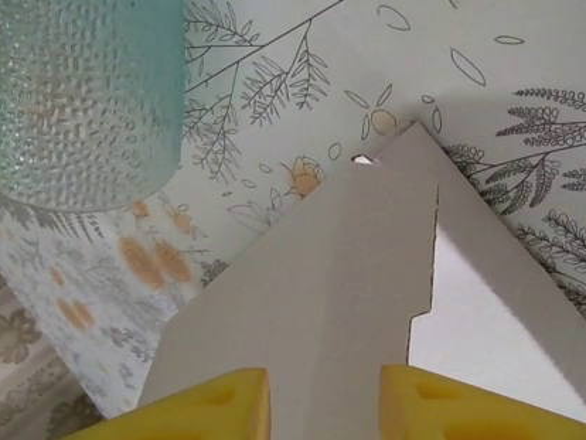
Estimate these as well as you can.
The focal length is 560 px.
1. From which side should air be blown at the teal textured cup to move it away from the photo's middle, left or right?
right
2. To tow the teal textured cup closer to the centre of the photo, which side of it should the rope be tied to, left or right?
right
